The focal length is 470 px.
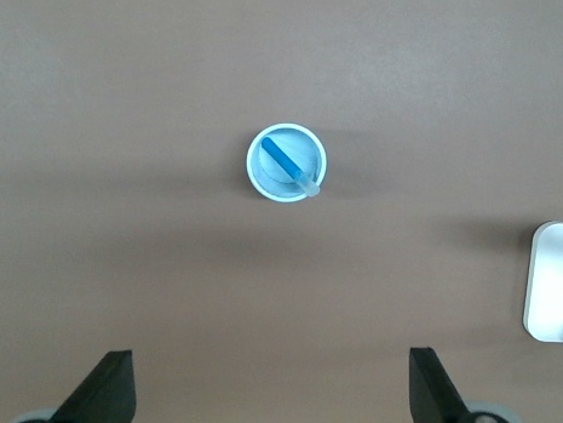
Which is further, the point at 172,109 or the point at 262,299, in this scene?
the point at 262,299

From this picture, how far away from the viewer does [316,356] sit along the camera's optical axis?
0.676 m

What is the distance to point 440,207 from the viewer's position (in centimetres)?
62.2

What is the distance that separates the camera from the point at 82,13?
0.601 metres

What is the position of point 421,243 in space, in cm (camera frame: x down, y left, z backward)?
(4.3, -19.2, -63.3)

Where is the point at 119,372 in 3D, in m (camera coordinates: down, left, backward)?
(0.048, 0.048, -0.143)

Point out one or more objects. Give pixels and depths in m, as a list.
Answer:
- blue cup (256, 171): 0.554 m

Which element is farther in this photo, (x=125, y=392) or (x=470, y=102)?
(x=470, y=102)

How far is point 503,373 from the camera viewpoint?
0.664 metres

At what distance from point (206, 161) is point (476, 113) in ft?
1.185

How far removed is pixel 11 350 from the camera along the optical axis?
0.703m

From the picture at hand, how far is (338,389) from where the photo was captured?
0.684m

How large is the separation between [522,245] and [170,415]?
0.559 meters

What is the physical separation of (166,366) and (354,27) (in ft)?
1.761

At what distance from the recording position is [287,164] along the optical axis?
0.572m

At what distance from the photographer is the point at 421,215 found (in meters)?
0.625

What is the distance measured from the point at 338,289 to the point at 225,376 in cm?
20.8
